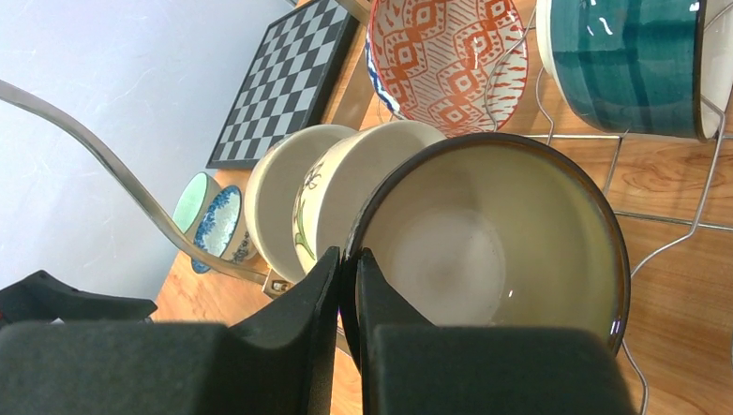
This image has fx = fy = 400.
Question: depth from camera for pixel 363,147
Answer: 19.7 centimetres

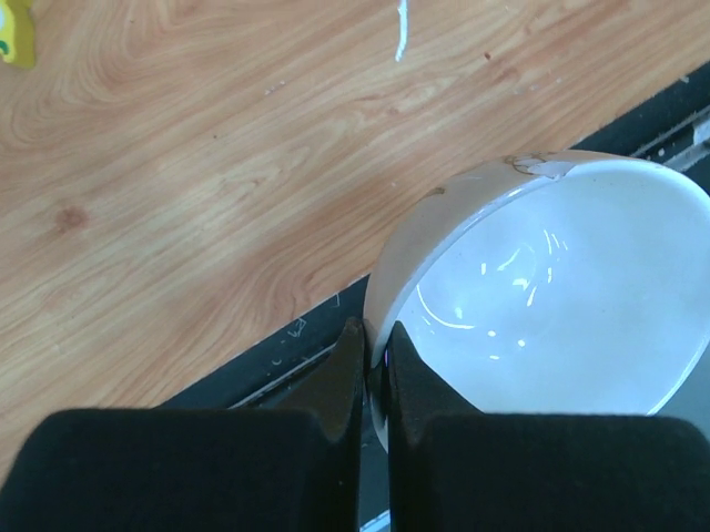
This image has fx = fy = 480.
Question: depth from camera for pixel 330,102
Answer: 26.8 centimetres

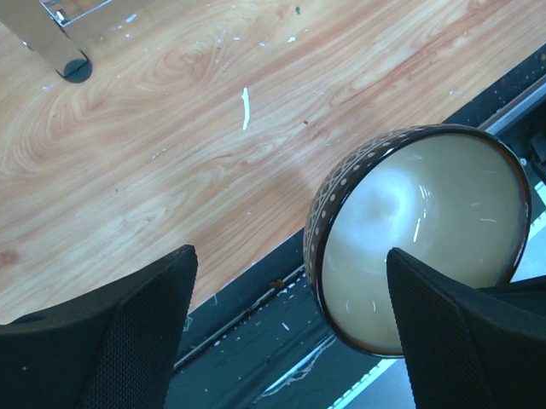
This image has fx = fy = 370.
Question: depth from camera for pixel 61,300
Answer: 28.0 centimetres

